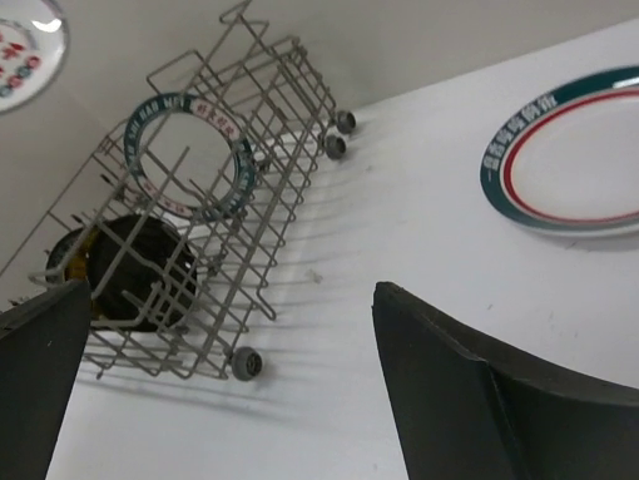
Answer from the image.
To set a sponge in the same half of the image as the blue-lettered plate located at (559, 171), should the robot put it in the left or right half?
Answer:
right
If the blue-lettered plate located at (559, 171) were pushed directly away from the centre of the photo, which way would it move in the image, left or right?
Answer:
right
